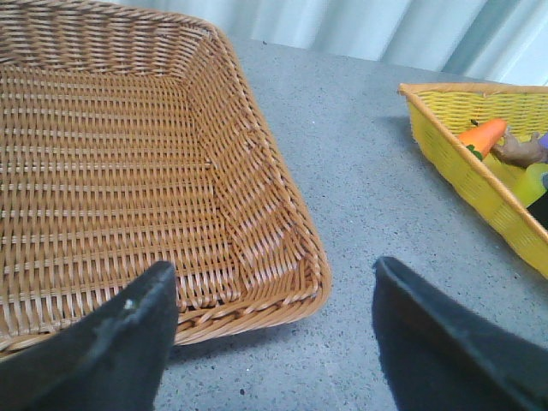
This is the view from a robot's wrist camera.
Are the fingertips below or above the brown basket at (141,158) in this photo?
below
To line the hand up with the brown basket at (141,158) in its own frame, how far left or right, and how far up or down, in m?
left: 0.106m, down: 0.027m
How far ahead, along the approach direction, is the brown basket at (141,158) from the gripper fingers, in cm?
about 23.9cm
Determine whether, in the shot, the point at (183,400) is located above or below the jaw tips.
below
